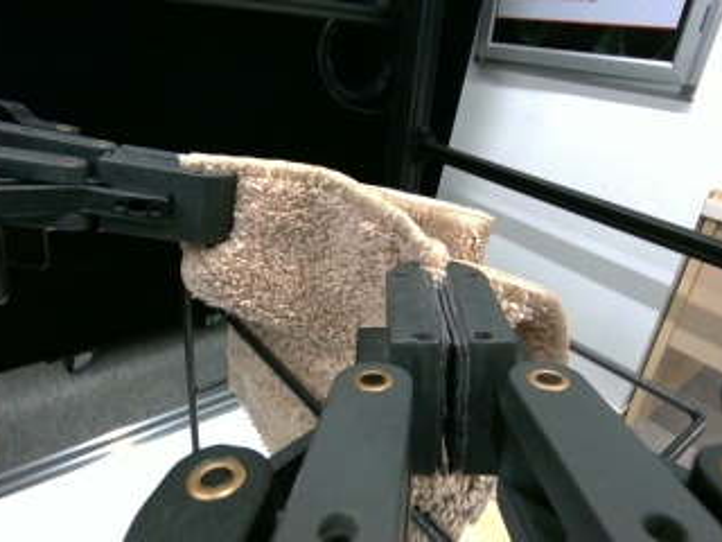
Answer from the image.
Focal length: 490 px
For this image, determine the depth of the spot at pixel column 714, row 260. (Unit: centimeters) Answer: 81
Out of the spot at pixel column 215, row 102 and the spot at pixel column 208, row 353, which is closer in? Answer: spot at pixel column 215, row 102
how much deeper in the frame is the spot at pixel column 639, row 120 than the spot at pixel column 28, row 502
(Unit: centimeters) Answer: 71
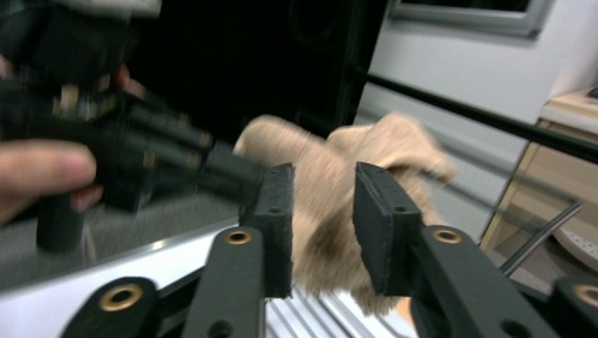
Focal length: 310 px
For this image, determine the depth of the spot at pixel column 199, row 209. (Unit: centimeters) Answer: 155
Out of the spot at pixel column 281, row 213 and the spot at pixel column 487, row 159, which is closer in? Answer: spot at pixel column 281, row 213
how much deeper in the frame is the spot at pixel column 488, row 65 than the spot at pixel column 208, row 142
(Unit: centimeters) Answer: 95
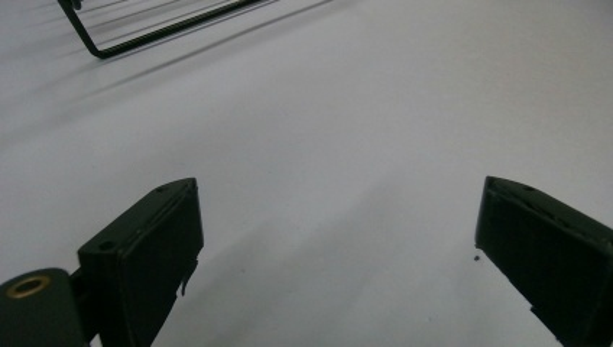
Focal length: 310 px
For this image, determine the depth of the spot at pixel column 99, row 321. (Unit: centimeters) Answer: 6
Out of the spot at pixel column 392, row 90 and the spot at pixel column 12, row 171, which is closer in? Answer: spot at pixel column 12, row 171
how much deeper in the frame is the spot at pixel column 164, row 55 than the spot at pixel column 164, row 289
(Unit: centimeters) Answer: 11
